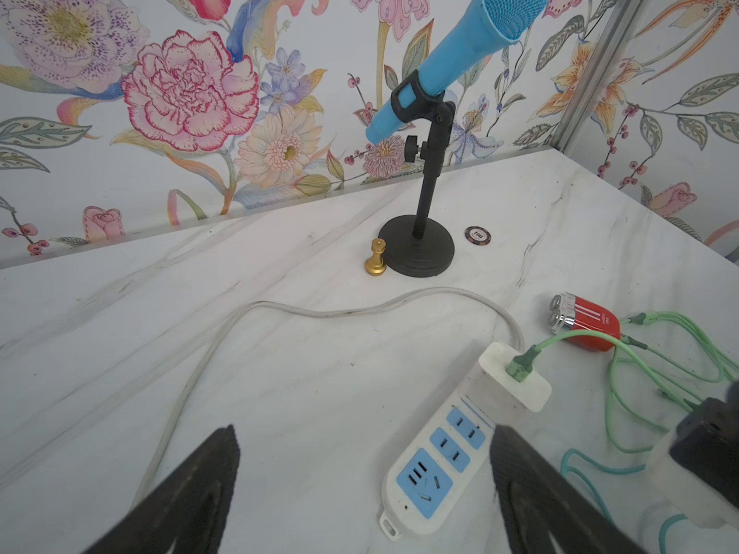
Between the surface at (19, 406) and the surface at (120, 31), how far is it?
0.36 m

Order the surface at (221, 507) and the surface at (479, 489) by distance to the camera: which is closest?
the surface at (221, 507)

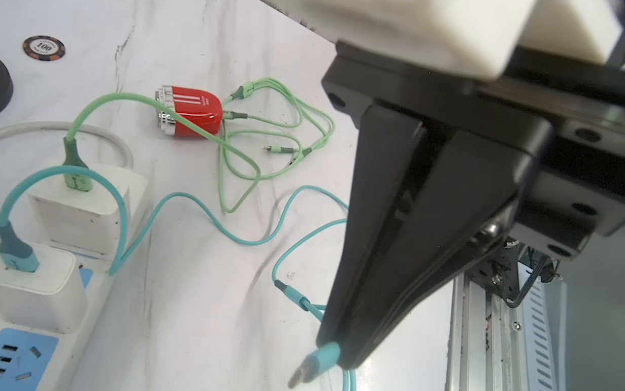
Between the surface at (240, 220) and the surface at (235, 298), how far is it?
0.08 m

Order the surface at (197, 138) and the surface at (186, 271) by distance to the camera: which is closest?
the surface at (186, 271)

